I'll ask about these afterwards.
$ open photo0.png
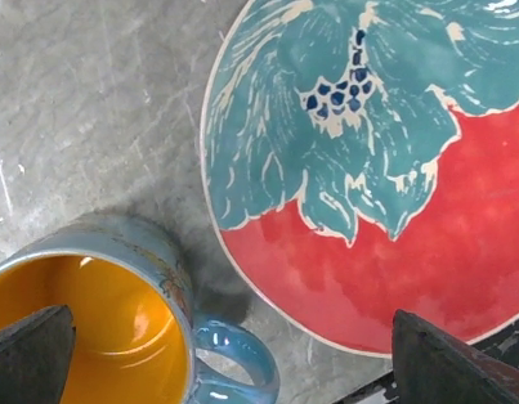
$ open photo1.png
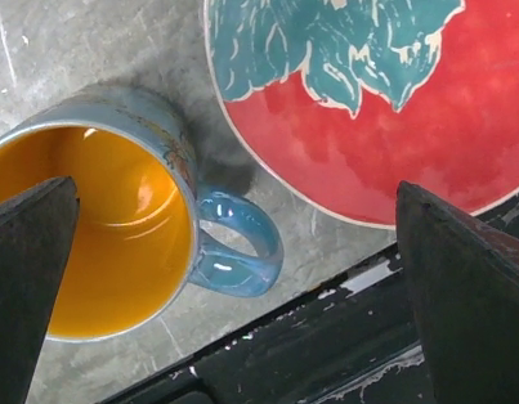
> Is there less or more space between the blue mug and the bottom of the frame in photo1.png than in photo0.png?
More.
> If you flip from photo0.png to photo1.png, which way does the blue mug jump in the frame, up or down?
Up.
